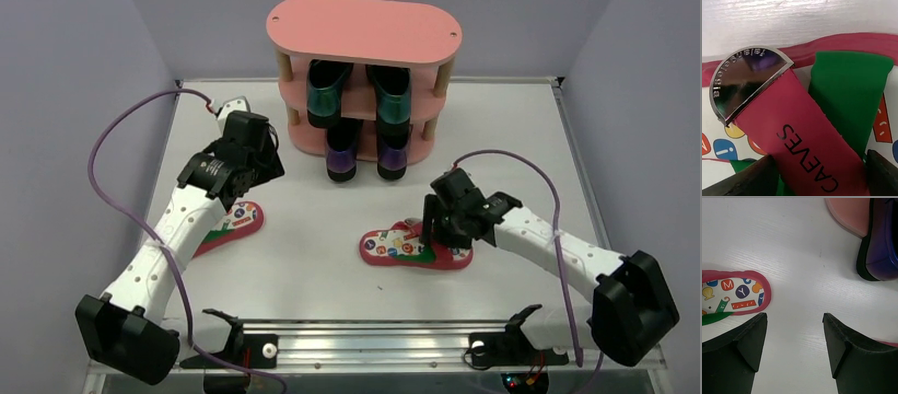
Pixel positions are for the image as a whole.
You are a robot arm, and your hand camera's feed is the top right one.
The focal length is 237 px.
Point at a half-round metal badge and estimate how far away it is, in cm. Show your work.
Location: (746, 79)
Opposite edges: (711, 105), (773, 48)
Size in the image = sqrt((773 - 711)**2 + (105 - 48)**2) = 84 px
Real size ~ 4.6 cm
Distance from the camera = focal length * real size / size in the image = 237 * 4.6 / 84 = 13.0 cm
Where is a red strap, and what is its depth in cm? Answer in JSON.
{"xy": [808, 145], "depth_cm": 12.6}
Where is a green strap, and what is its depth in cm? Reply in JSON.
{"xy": [844, 94], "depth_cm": 12.9}
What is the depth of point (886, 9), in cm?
15.5
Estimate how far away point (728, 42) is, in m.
0.190
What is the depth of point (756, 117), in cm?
12.4
